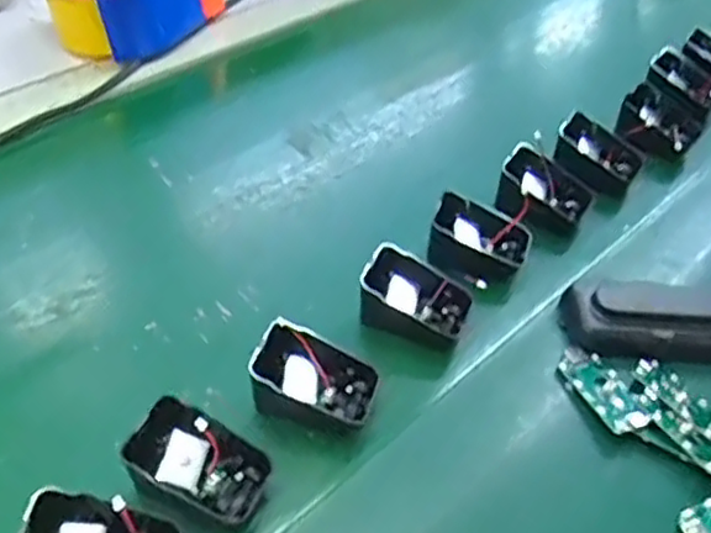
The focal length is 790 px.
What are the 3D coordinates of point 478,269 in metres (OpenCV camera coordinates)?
(0.082, 0.002, 0.523)

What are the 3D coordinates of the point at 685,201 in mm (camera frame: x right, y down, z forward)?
(262, -51, 616)

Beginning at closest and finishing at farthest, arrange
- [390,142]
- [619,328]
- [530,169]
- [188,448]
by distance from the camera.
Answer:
1. [188,448]
2. [619,328]
3. [530,169]
4. [390,142]

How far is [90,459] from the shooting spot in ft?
1.392

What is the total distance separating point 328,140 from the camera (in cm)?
65.8

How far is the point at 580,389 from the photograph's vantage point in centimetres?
46.0

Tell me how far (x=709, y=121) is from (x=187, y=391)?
1.766 ft

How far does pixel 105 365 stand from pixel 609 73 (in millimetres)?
783

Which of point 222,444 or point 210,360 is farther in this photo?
point 210,360

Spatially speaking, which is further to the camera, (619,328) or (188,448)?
(619,328)

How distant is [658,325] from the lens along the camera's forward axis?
0.477 meters

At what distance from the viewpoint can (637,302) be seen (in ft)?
1.581

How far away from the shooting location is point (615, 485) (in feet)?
1.405

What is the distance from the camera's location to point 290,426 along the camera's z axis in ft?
1.469

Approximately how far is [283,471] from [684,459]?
221mm

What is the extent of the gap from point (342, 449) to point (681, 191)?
0.356m

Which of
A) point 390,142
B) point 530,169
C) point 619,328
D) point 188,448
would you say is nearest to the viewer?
point 188,448

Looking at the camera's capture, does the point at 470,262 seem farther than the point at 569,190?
No

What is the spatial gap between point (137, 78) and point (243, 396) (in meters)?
0.404

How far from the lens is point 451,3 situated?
100.9 cm

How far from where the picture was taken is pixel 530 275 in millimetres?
534

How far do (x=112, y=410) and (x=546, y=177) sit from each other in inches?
13.48

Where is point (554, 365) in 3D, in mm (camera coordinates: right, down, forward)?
(120, 60, 472)
